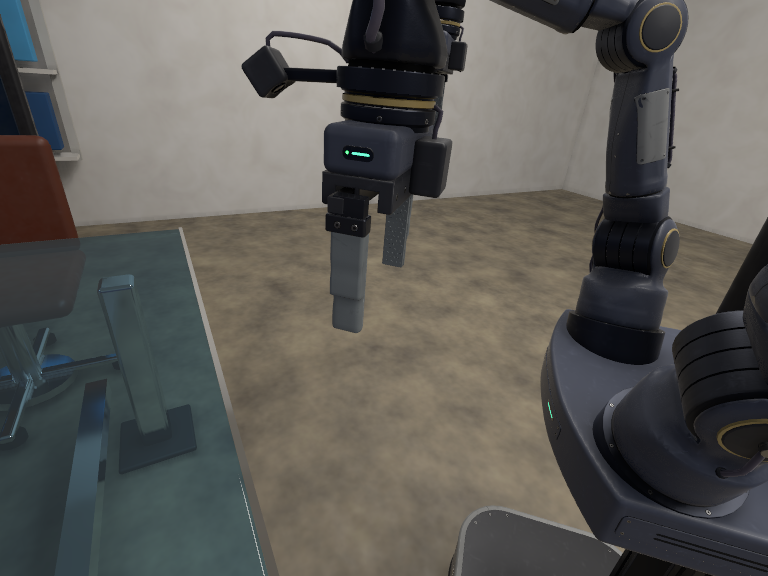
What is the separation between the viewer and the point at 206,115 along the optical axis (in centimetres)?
364.6

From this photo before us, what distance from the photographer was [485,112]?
5.145m

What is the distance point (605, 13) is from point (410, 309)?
216.1 cm

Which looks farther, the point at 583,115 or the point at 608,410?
the point at 583,115

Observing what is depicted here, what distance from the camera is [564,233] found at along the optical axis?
4.380 m

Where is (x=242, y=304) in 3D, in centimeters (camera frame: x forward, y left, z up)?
(253.6, 92.0, -10.7)

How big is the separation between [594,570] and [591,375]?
0.728 meters

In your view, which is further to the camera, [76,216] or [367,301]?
[76,216]

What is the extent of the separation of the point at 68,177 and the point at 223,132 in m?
1.352

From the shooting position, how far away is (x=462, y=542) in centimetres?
104.9

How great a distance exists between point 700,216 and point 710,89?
58.56 inches

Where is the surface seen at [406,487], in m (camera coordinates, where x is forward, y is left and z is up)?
(1.458, -0.084, -0.745)

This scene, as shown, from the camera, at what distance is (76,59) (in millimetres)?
3064

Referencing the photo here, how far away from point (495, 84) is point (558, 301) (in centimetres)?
346.8

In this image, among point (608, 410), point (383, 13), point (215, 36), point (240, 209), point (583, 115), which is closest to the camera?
point (383, 13)

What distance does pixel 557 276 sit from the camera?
10.825 feet

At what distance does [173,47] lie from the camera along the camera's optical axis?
3317mm

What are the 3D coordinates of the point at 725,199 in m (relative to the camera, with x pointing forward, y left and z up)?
(4.679, -4.095, 1.061)

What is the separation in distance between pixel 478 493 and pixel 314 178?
374.8 cm

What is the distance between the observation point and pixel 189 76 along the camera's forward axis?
3.457 m

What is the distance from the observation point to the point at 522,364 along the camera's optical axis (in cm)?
217.9

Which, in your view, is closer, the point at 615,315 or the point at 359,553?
the point at 615,315

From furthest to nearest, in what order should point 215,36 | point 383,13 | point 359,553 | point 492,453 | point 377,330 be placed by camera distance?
point 215,36 → point 377,330 → point 492,453 → point 359,553 → point 383,13
